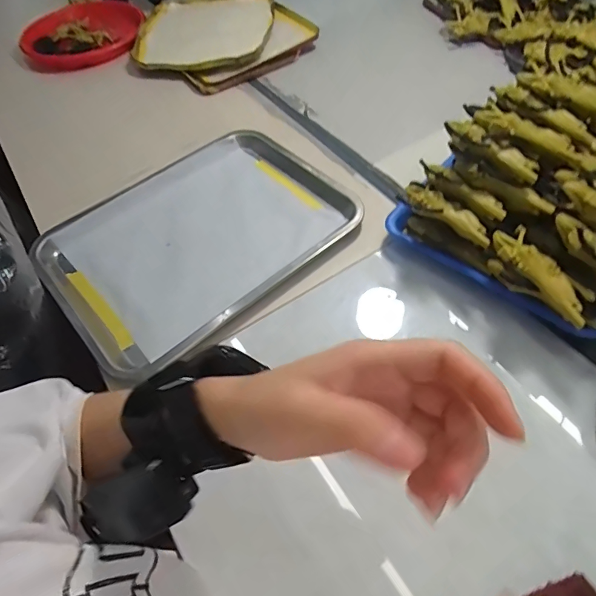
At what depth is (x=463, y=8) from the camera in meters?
0.762

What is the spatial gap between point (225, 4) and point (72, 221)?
60.1cm

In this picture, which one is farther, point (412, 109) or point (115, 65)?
point (412, 109)

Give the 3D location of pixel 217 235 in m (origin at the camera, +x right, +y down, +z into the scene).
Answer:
(-0.099, -0.077, 0.539)

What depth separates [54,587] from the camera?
200 mm

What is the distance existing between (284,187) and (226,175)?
0.082 meters

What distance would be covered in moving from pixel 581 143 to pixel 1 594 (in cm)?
57.6

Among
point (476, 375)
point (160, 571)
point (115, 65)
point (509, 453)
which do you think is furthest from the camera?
point (115, 65)

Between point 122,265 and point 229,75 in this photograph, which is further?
point 229,75

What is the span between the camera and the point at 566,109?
46.3 centimetres

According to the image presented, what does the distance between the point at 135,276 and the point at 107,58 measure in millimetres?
522

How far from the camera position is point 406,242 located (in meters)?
0.505

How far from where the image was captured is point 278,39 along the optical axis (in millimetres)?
803

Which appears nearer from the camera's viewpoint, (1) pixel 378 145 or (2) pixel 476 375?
(2) pixel 476 375

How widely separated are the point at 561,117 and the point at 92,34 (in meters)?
0.868

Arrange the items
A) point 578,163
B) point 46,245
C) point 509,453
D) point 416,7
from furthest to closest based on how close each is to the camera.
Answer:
point 416,7, point 46,245, point 578,163, point 509,453

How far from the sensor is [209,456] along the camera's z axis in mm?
250

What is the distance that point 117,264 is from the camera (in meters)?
0.521

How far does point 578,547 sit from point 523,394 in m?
0.125

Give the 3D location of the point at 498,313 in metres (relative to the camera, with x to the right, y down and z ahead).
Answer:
(0.215, 0.016, 0.466)

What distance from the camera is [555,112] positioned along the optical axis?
45.2 cm

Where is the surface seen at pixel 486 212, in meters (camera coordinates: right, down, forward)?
(0.187, -0.085, 0.434)

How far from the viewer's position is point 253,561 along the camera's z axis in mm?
312
